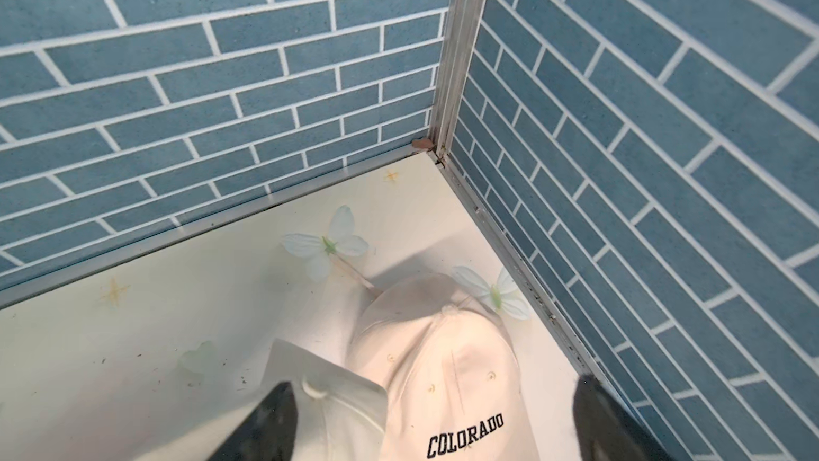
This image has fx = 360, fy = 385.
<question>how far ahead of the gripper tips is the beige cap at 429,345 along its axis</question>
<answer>It's 0.20 m.</answer>
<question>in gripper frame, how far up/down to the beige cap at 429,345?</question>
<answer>The gripper should go 0.21 m down.</answer>
